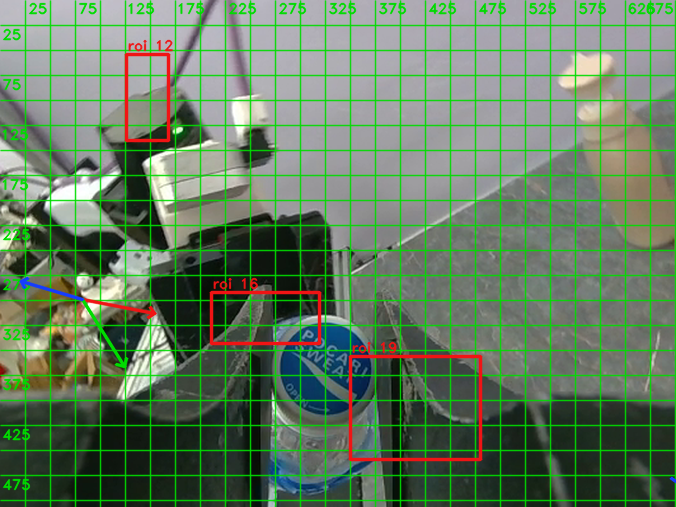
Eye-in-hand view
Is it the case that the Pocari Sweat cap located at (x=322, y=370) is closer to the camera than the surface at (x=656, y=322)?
yes
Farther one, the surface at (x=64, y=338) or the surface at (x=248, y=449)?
the surface at (x=64, y=338)
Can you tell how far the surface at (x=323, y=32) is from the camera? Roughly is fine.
approximately 699mm
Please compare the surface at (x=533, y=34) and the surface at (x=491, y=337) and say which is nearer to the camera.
the surface at (x=491, y=337)
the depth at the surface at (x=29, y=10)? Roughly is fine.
approximately 677mm
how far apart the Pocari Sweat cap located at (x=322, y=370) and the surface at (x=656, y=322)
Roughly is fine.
approximately 459mm
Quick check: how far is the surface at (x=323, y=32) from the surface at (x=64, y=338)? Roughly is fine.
approximately 3895mm
